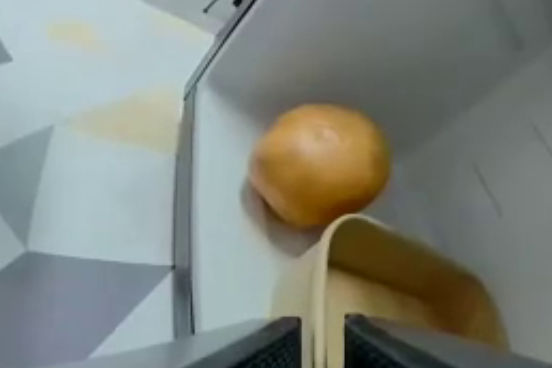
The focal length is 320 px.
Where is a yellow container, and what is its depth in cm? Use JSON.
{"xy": [433, 292], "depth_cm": 20.0}
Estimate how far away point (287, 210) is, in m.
0.167
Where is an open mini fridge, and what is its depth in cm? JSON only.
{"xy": [493, 39], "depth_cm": 21.8}
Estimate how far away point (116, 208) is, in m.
0.178
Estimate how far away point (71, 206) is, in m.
0.159
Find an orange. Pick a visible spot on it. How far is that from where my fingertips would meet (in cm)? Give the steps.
Where the fingertips would meet: at (302, 305), depth ≈ 10.7 cm
Orange: at (324, 163), depth ≈ 16.2 cm
Ahead = object depth - fingertip depth = 16.2 - 10.7 = 5.5 cm
Right of the fingertips ≈ 0.8 cm
Down from the fingertips ≈ -4.8 cm
Straight-line distance = sqrt(ahead^2 + right^2 + down^2) = sqrt(5.5^2 + 0.8^2 + (-4.8)^2) = 7.3 cm
